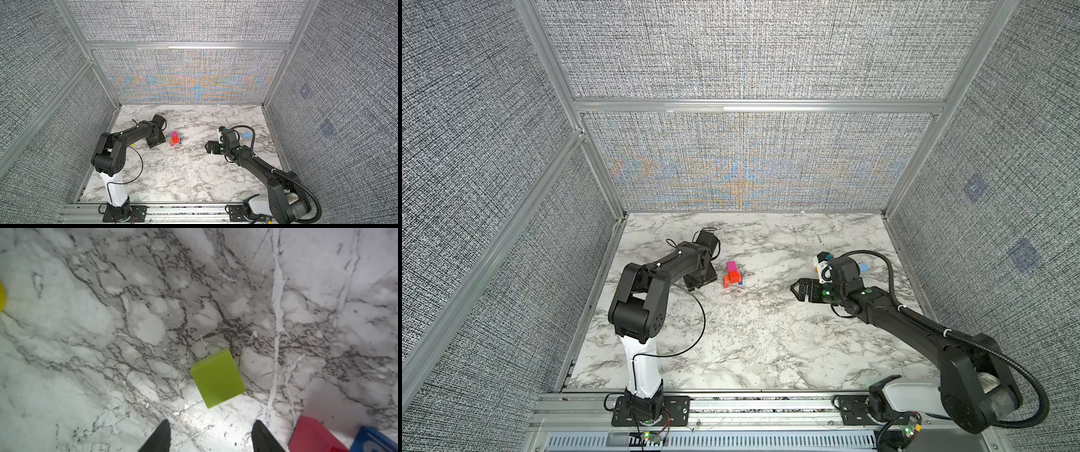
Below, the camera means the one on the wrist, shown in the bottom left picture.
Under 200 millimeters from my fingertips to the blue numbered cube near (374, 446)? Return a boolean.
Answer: True
